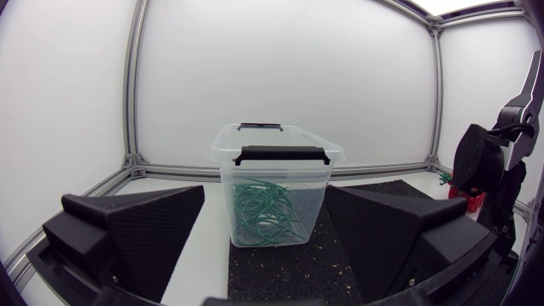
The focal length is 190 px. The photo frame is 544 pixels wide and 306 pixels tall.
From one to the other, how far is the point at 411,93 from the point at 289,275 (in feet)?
2.84

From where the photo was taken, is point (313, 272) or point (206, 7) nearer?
point (313, 272)

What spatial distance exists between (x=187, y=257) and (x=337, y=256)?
0.821ft

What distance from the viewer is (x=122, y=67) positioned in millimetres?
482

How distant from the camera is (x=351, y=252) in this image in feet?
0.24

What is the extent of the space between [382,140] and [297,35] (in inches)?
20.63

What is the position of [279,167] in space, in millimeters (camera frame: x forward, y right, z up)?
(239, 19, -36)

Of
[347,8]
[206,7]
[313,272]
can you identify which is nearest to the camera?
[313,272]

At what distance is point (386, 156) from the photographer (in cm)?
70.0

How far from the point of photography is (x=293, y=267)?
24.5 centimetres

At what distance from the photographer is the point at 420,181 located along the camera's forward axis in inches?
23.17

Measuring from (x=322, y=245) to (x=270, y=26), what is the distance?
62.8 centimetres

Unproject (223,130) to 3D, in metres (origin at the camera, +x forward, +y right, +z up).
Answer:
(0.384, -0.081, 0.016)

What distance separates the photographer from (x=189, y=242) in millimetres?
295

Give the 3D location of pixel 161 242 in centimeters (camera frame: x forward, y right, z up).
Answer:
(6.3, -4.2, -4.3)

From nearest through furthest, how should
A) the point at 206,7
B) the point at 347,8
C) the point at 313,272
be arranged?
the point at 313,272 → the point at 206,7 → the point at 347,8

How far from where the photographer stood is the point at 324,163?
24.0 centimetres

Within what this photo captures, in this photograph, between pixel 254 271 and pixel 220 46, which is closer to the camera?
pixel 254 271

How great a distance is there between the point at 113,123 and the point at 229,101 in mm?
390

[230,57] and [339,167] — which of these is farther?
[339,167]

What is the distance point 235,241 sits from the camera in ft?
0.92

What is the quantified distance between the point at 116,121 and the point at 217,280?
550 millimetres

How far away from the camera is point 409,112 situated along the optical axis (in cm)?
67.8
